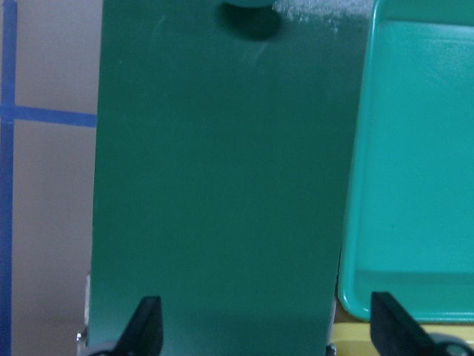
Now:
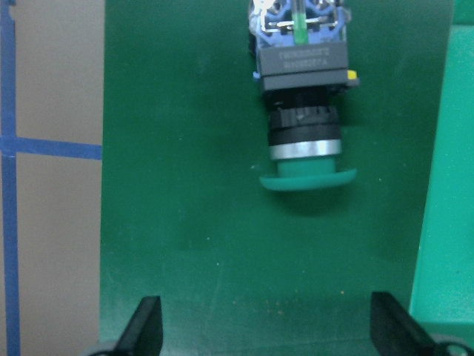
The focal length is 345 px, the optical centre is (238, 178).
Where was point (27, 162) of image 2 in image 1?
[24, 128]
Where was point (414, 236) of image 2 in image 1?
[346, 178]
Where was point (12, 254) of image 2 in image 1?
[8, 211]
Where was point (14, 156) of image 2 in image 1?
[12, 122]
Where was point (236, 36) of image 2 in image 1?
[208, 17]
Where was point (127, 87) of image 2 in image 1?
[120, 55]
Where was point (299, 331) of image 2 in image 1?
[257, 257]
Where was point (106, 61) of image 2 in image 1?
[103, 33]
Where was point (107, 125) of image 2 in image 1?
[103, 85]
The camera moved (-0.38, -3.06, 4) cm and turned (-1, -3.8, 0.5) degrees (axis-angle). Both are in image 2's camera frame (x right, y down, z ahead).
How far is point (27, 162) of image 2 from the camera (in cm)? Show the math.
Match in image 1: (24, 128)
Lens distortion: small
With the camera's turn undone = (24, 128) rotated by (1, 3.8, -0.5) degrees = (54, 126)
Disparity in y = 126 − 162 = -36 px
Pixels from centre = 126 − 178 = -52 px
Depth = (focal length × move down − pixels from centre × move ahead) ÷ disparity = (345 × (-3.06) − (-52) × 4) ÷ (-36) = (-1055.7 − (-208)) ÷ (-36) = -847.7 ÷ (-36) = 23.5 cm
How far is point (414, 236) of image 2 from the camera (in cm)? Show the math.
Match in image 1: (346, 178)
Lens distortion: small
With the camera's turn undone = (346, 178) rotated by (1, 3.8, -0.5) degrees = (372, 171)
Disparity in y = 171 − 236 = -65 px
Pixels from centre = 171 − 178 = -7 px
Depth = (focal length × move down − pixels from centre × move ahead) ÷ disparity = (345 × (-3.06) − (-7) × 4) ÷ (-65) = (-1055.7 − (-28)) ÷ (-65) = -1027.7 ÷ (-65) = 15.8 cm
